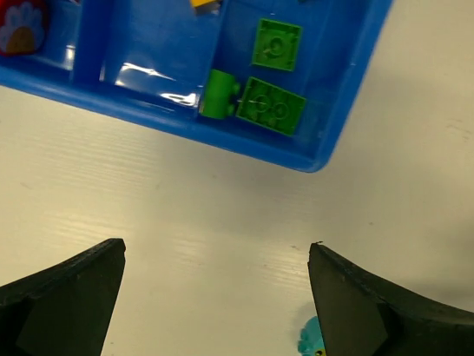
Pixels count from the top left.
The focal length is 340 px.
> What's the along-axis gap between the gripper tips and the small red lego at (3,26)?
5.4 inches.
> What lateral correction lines the TCP up with the small red lego at (3,26)?
Left by 5.3 inches.
